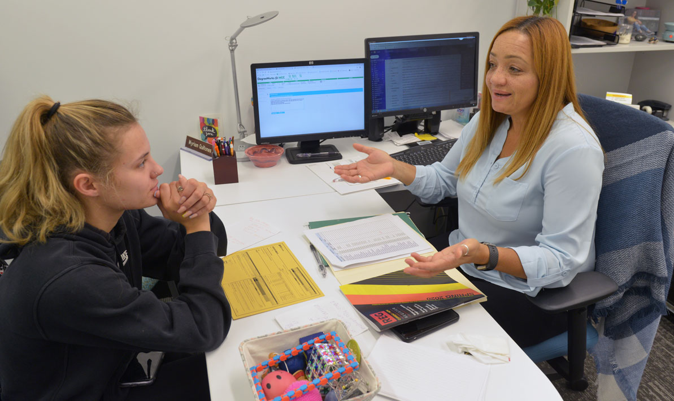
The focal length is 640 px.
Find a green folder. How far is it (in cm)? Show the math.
Location: (353, 219)
Endpoints: (310, 228), (411, 220)
Size in the image = sqrt((411 - 310)^2 + (228 - 220)^2) = 101 px
Actual size: about 28.6 cm
Distance = focal length * actual size / size in the image = 640 * 28.6 / 101 = 181.2 cm
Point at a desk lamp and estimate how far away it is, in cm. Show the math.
Location: (233, 47)
Endpoints: (237, 160), (249, 17)
Size in the image = sqrt((249 - 237)^2 + (160 - 17)^2) = 144 px
Actual size: about 51.0 cm
Distance = focal length * actual size / size in the image = 640 * 51.0 / 144 = 226.7 cm
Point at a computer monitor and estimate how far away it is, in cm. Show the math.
Location: (419, 79)
Endpoints: (365, 100), (477, 55)
Size in the image = sqrt((477 - 365)^2 + (100 - 55)^2) = 121 px
Actual size: about 45.8 cm
Distance = focal length * actual size / size in the image = 640 * 45.8 / 121 = 242.2 cm
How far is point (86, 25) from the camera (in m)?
2.25
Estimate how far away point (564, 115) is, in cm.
162.8
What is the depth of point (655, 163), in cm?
150.1
